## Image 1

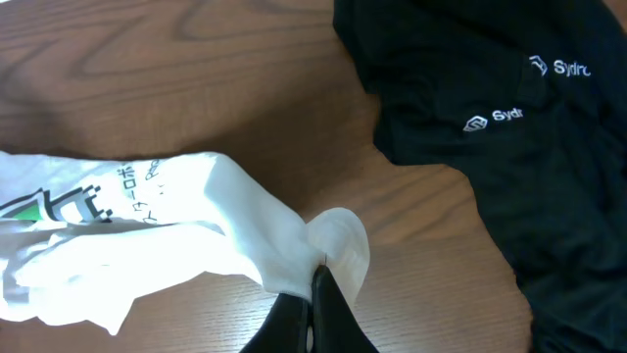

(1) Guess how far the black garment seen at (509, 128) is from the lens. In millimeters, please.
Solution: about 259 mm
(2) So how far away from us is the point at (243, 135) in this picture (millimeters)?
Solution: about 333 mm
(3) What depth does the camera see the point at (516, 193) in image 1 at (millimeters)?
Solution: about 275 mm
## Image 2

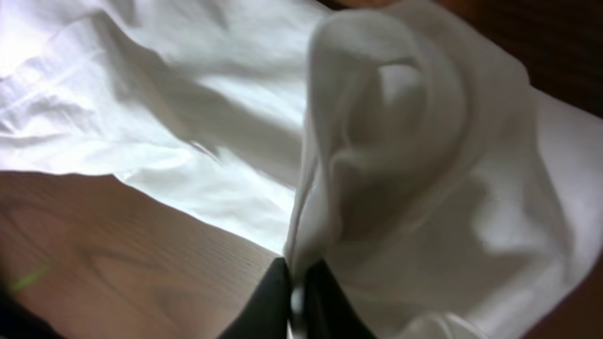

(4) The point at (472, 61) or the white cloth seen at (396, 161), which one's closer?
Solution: the point at (472, 61)
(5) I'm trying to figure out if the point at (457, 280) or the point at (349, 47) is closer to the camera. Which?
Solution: the point at (349, 47)
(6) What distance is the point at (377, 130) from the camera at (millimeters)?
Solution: about 180 mm
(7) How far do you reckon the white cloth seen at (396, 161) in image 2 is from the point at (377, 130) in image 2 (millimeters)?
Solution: about 23 mm
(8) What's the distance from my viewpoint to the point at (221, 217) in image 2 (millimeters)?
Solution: about 242 mm
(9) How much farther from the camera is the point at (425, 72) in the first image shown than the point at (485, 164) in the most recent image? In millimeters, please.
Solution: 93 mm
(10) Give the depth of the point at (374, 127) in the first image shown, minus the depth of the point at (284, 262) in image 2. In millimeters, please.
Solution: 225 mm
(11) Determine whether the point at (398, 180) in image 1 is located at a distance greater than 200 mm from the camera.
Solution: yes
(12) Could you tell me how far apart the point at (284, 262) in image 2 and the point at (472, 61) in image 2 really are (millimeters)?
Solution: about 147 mm
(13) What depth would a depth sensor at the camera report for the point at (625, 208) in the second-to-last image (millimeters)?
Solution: about 251 mm
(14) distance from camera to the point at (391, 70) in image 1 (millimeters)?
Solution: about 285 mm
